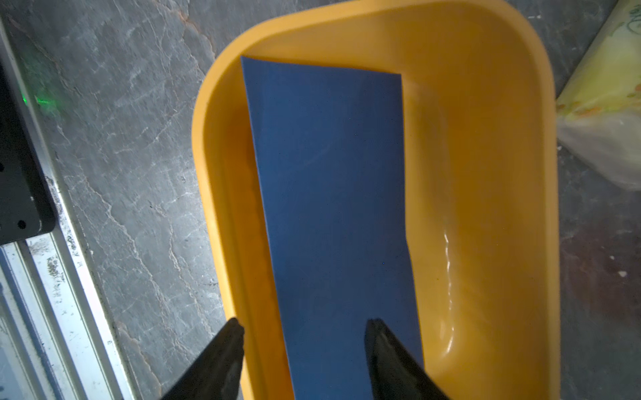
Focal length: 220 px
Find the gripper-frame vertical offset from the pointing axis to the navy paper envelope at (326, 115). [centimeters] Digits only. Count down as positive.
-7.2
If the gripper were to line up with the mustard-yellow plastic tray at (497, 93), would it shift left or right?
right
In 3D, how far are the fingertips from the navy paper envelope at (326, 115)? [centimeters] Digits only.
9.8
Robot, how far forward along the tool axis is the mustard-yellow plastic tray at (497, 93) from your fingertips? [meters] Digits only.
0.066
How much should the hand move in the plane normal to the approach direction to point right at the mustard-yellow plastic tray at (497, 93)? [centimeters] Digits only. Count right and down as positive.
9.6, -8.2
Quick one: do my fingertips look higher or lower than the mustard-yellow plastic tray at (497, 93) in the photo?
lower
